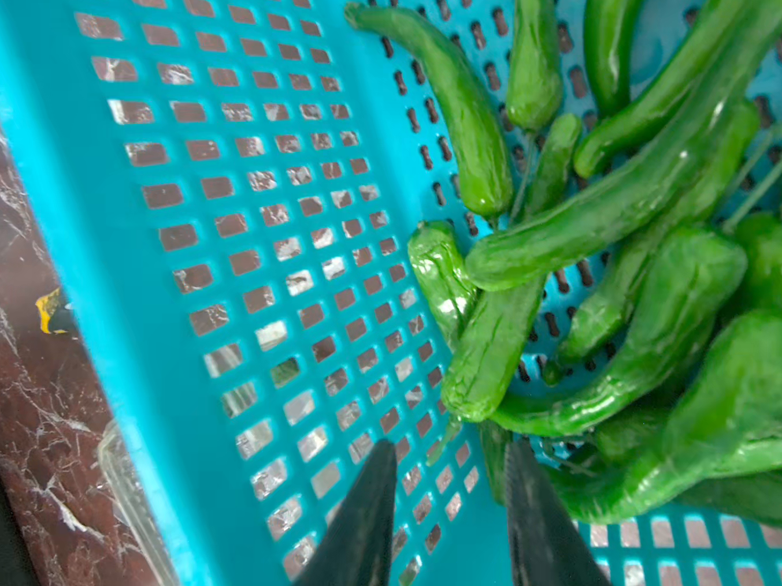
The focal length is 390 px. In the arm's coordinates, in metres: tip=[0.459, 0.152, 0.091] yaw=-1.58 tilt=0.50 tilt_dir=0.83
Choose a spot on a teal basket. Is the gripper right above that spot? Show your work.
Teal basket: at (232, 149)
Going straight down, the gripper lands at: (496, 381)
Offset right in the image ≈ -0.075 m
Offset up in the image ≈ 0.071 m
Image right, in the arm's axes = (cos(yaw), sin(yaw)) = (cos(-1.58), sin(-1.58)) = (-0.009, -1.000)
Image up, in the arm's axes = (-sin(yaw), cos(yaw)) = (1.000, -0.009)
Move = offset right × image right + offset up × image up = -0.075 × (-0.009, -1.000) + 0.071 × (1.000, -0.009) = (0.072, 0.074) m
Goal = tip + move = (0.459, 0.152) + (0.072, 0.074) = (0.531, 0.226) m
Distance to move = √(0.072² + 0.074²) = 0.103 m
Lined up (within 0.02 m)? 0.103 ≥ 0.02, so no
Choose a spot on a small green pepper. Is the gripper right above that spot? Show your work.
Small green pepper: at (466, 105)
Going straight down, the gripper lands at: (496, 381)
Offset right in the image ≈ -0.016 m
Offset up in the image ≈ 0.087 m
Image right, in the arm's axes = (cos(yaw), sin(yaw)) = (cos(-1.58), sin(-1.58)) = (-0.009, -1.000)
Image up, in the arm's axes = (-sin(yaw), cos(yaw)) = (1.000, -0.009)
Move = offset right × image right + offset up × image up = -0.016 × (-0.009, -1.000) + 0.087 × (1.000, -0.009) = (0.087, 0.015) m
Goal = tip + move = (0.459, 0.152) + (0.087, 0.015) = (0.546, 0.167) m
Distance to move = √(0.087² + 0.015²) = 0.088 m
Lined up (within 0.02 m)? 0.088 ≥ 0.02, so no
